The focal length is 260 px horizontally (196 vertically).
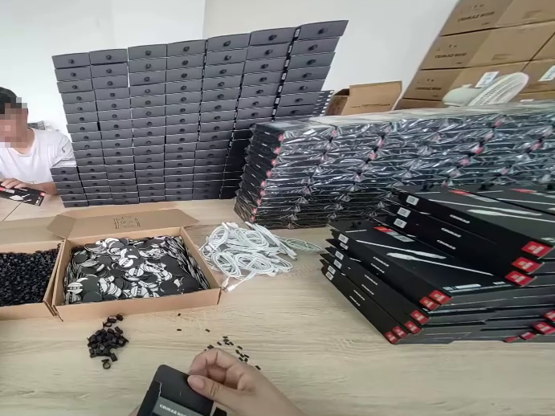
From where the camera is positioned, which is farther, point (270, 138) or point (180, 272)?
point (270, 138)

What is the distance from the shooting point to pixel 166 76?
2.302 ft

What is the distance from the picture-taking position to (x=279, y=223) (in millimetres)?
837

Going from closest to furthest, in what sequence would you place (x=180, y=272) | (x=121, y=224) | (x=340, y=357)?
(x=340, y=357) → (x=180, y=272) → (x=121, y=224)

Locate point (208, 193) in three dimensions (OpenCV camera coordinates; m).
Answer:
(-0.215, -0.079, 0.977)

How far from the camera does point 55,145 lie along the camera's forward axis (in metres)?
0.90

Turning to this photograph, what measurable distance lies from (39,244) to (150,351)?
1.502ft

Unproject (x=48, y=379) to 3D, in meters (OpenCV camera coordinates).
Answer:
(-0.294, 0.342, 0.247)

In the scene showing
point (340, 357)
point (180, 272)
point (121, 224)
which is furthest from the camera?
point (121, 224)

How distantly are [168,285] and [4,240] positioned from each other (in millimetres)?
506

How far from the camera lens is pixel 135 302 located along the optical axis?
41.6 centimetres

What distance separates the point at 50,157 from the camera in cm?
89.7

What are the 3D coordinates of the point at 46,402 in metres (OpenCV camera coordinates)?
(-0.271, 0.357, 0.220)

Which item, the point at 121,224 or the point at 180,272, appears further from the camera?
the point at 121,224

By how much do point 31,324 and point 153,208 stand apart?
0.61 metres

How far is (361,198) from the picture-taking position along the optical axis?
87.8 cm

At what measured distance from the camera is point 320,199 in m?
0.83

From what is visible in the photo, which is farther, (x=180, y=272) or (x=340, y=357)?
(x=180, y=272)

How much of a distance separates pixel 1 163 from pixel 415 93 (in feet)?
10.21

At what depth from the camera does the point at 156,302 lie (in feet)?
1.43

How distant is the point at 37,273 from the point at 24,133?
0.79 metres

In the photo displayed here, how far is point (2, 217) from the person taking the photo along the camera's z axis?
0.61m

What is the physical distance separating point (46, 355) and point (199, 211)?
0.68 metres
